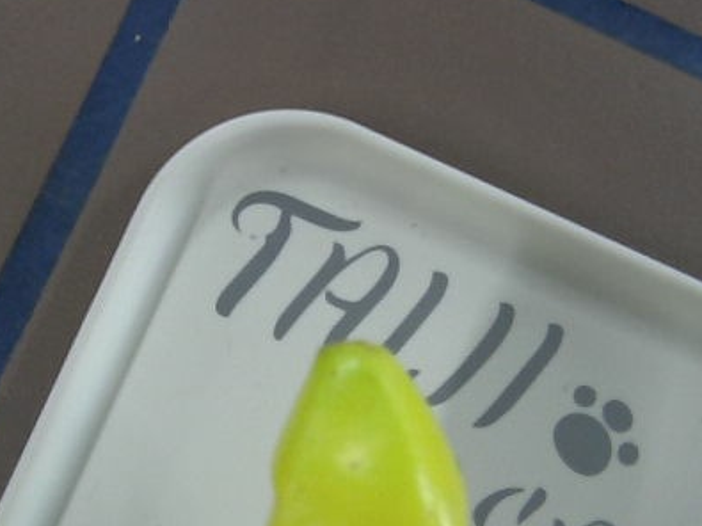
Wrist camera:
A string stretched from the spot at [278, 96] to the spot at [370, 52] would measure 2.4 cm.
Measured from the camera, the spot at [370, 52] is 19.0 cm away.
As far as I can tell, the spot at [617, 395] is 18.9 cm from the camera.
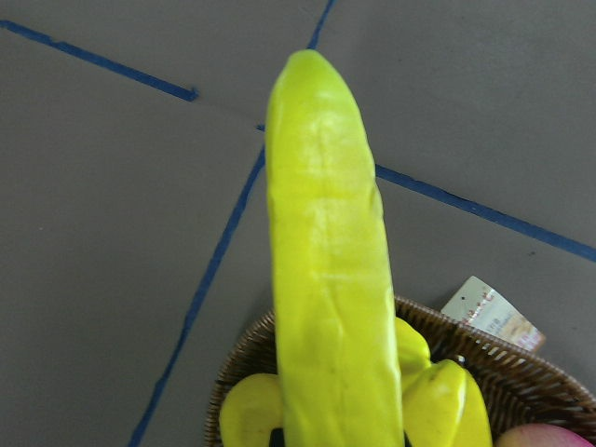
A string stretched from the spot at [345, 237] to the spot at [23, 182] would measure 43.7 cm.
Measured from the camera, the spot at [23, 182] is 44.4 cm away.
As far as I can tell, the spot at [267, 380] is 31.5 cm from the camera.
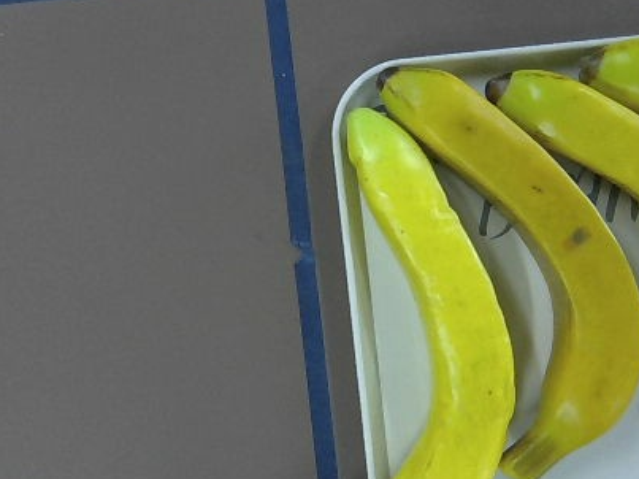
A string stretched from the spot at [379, 456] to the spot at [42, 470] would measure 16.0 cm.
Measured from the camera, the spot at [42, 470] is 34.4 cm away.
As far as I can tell, the spot at [563, 37] is 35.6 cm from the camera.
